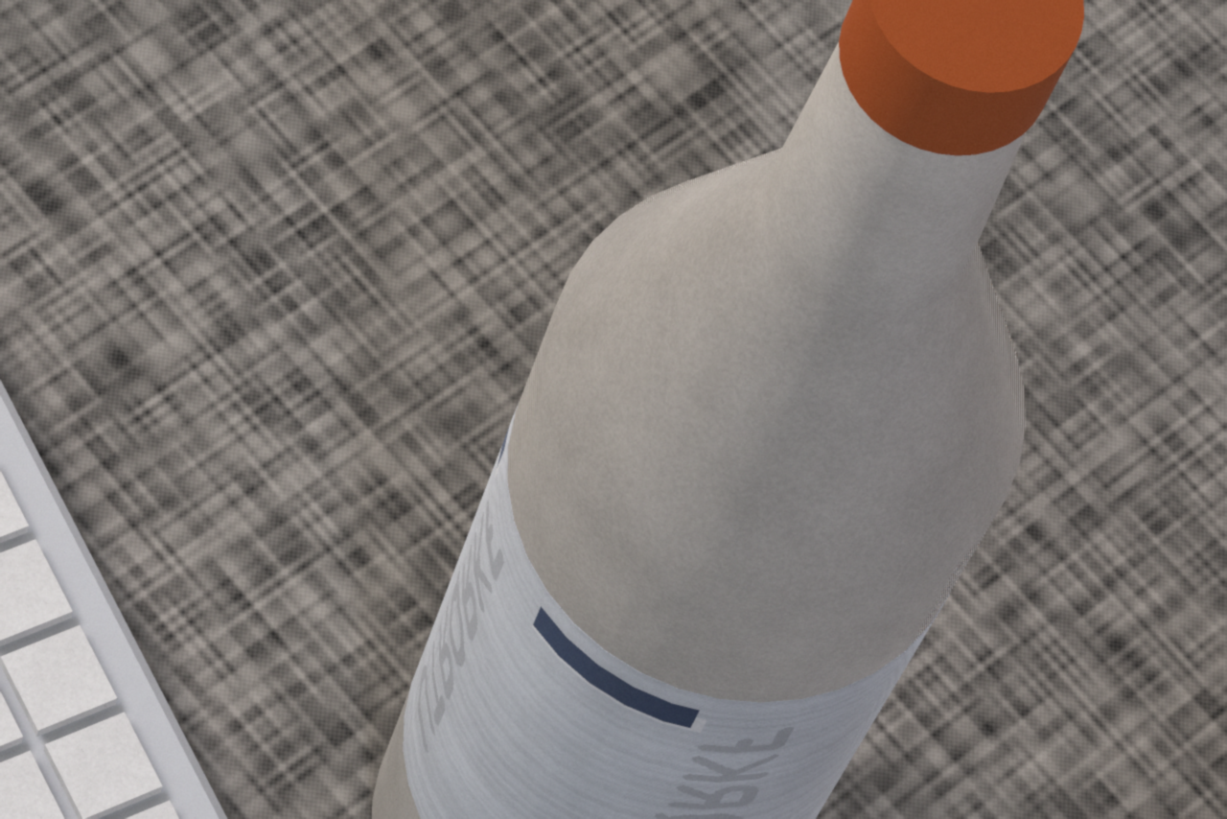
(1) Could you work out the distance between the bottle at column 746, row 456 and point column 15, row 665?
Solution: 0.219 m
(2) Give me the depth of the bottle at column 746, row 456.
Solution: 0.722 m
(3) Find the depth of point column 1132, row 162.
Solution: 1.010 m
(4) Along the viewing direction, how far away is point column 459, row 663?
Solution: 0.824 m
(5) Measure the straight-line distance from point column 576, row 755 to point column 569, row 776.
Solution: 0.008 m
(6) How far does point column 44, row 549 lie from the point of view of this shot?
Solution: 0.909 m
(7) Is point column 576, row 755 at less than 1.7 m from the camera?
Solution: yes
(8) Give the depth of point column 15, row 665 relative to the camera.
Solution: 0.894 m
